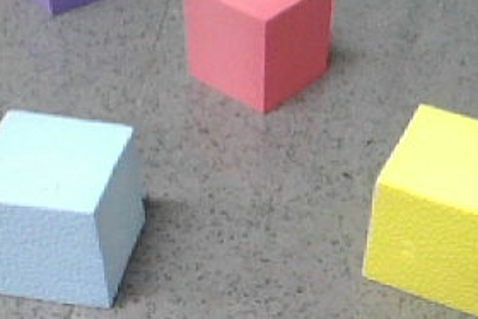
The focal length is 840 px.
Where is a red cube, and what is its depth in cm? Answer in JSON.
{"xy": [258, 26], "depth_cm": 44.8}
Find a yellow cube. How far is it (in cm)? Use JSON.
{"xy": [454, 208], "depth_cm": 34.6}
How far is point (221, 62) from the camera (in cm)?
48.5
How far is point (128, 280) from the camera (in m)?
0.394
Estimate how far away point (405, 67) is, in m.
0.522
